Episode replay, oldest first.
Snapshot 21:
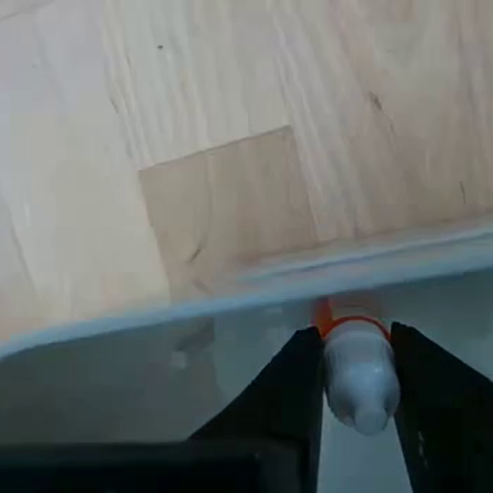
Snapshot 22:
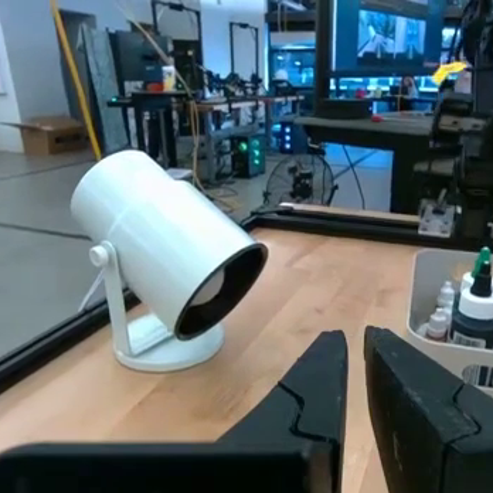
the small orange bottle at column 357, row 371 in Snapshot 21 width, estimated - 0.5in
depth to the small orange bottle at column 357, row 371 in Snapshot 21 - 3.3in
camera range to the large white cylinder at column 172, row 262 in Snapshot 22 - 14.4in
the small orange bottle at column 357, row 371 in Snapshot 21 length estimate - 1.0in
